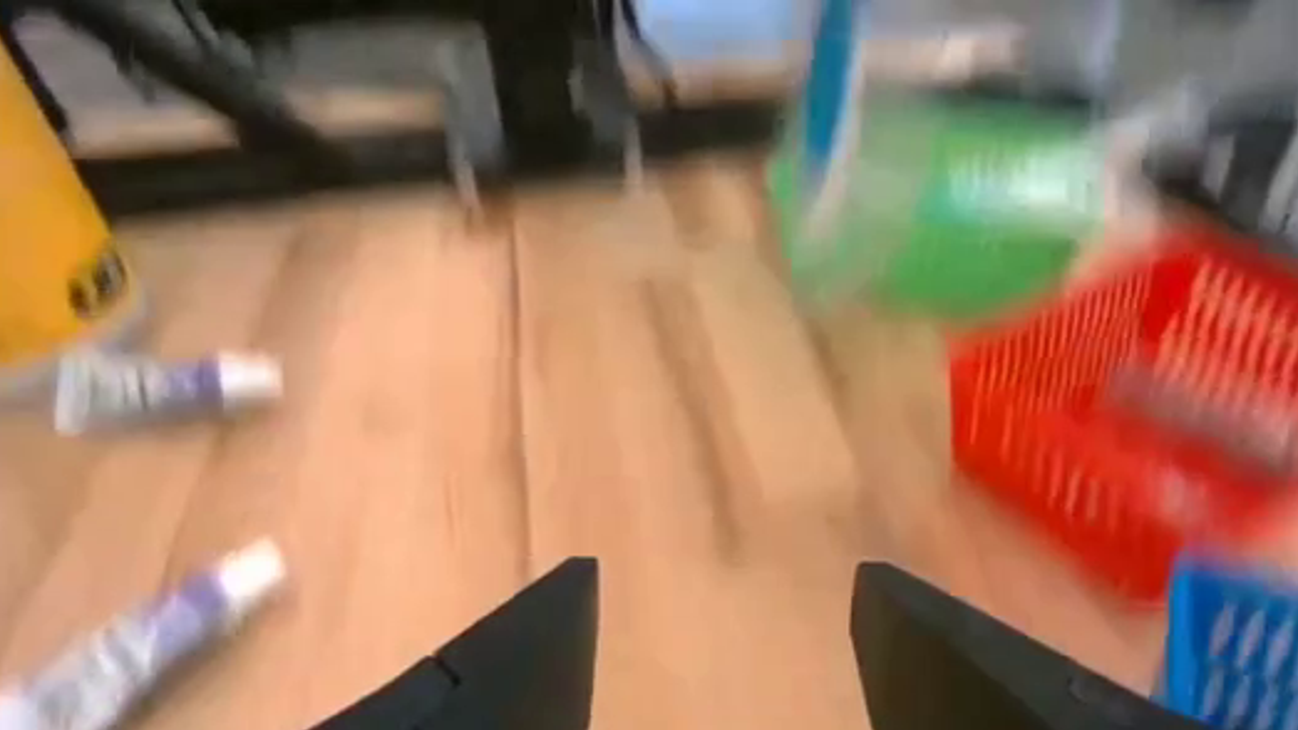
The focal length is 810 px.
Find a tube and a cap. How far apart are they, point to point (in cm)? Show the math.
Tube: pixel (58, 708), depth ≈ 24.9 cm
Cap: pixel (251, 572), depth ≈ 28.0 cm
Offset in the image plane ≈ 5.9 cm
Depth offset = 28.0 − 24.9 = 3.1 cm
Distance = √(offset in the image plane² + depth offset²) = √(5.9² + 3.1²) = 6.7 cm
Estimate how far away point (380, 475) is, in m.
0.335
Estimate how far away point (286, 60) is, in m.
0.718
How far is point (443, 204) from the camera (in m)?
0.505
